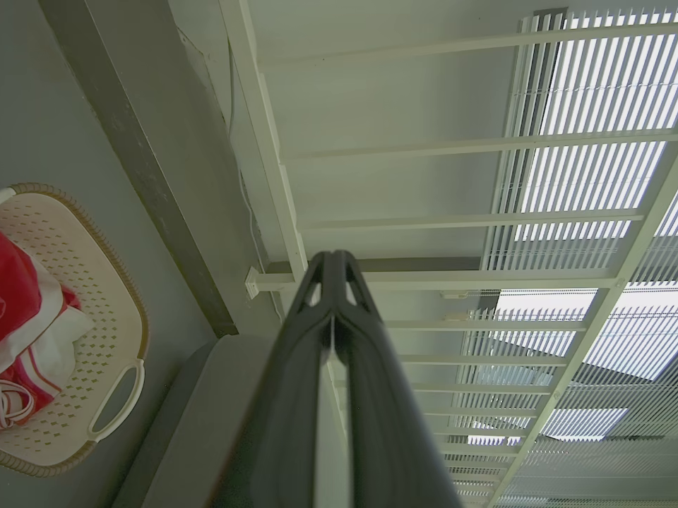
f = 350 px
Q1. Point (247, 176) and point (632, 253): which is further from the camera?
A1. point (247, 176)

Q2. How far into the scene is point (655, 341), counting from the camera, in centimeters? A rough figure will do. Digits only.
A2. 128

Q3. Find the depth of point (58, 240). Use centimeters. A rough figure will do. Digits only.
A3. 39

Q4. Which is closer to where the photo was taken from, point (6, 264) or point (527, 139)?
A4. point (6, 264)

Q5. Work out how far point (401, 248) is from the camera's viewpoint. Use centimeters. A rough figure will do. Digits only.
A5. 120

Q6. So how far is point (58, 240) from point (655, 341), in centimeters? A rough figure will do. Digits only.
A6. 176

